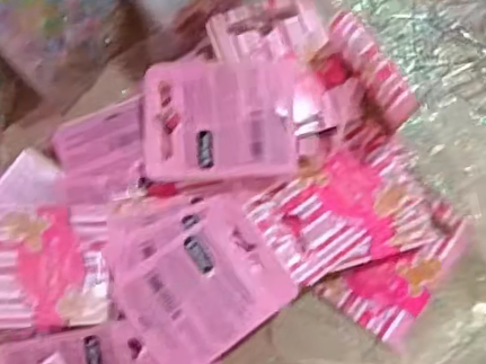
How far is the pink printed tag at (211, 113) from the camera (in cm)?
26.3
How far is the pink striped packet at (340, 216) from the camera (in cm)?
26.7
